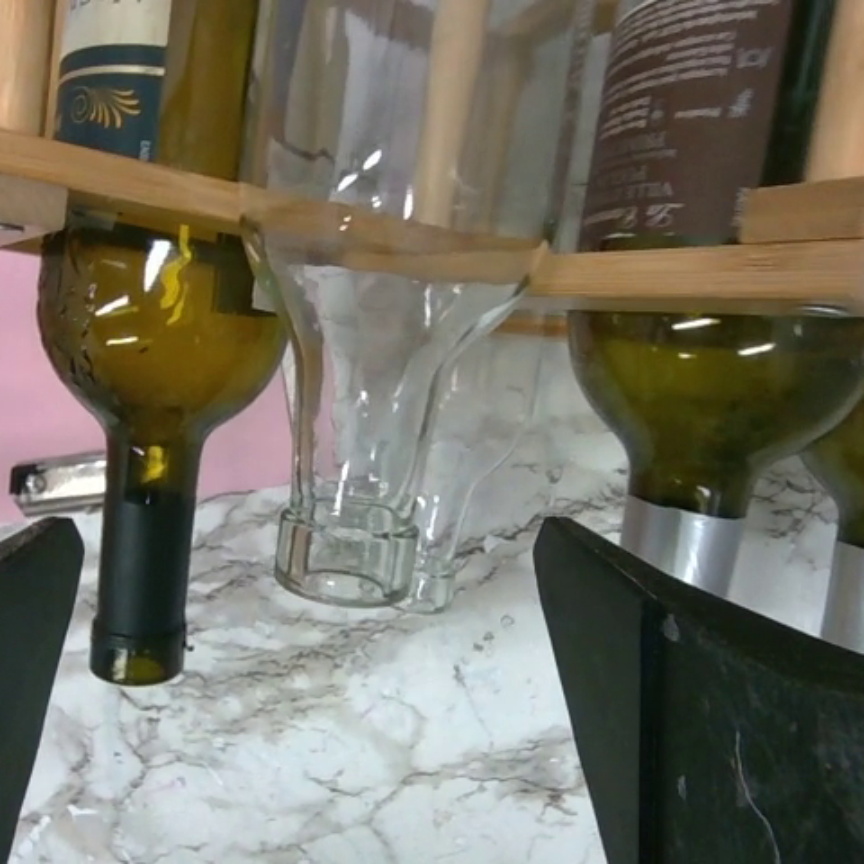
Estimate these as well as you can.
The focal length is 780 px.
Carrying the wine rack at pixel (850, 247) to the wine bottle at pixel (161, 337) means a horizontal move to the left in the frame.
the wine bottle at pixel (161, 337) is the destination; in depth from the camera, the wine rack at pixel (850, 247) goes farther
